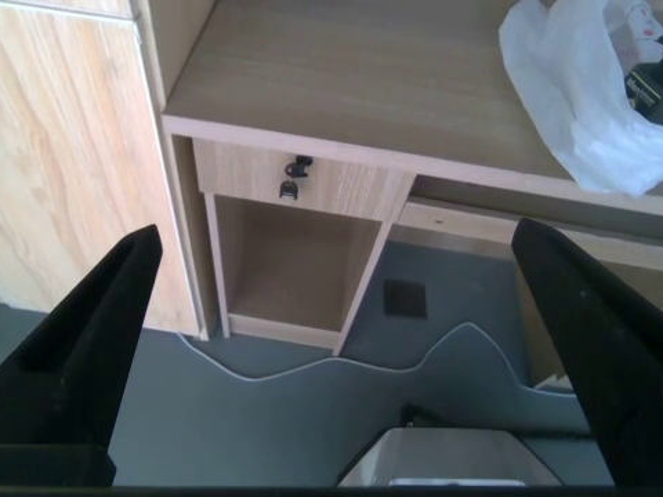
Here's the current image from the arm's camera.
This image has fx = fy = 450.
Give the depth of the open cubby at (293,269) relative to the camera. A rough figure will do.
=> 44 inches
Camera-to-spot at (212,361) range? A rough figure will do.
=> 43 inches
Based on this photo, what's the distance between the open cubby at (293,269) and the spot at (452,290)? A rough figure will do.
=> 19 inches
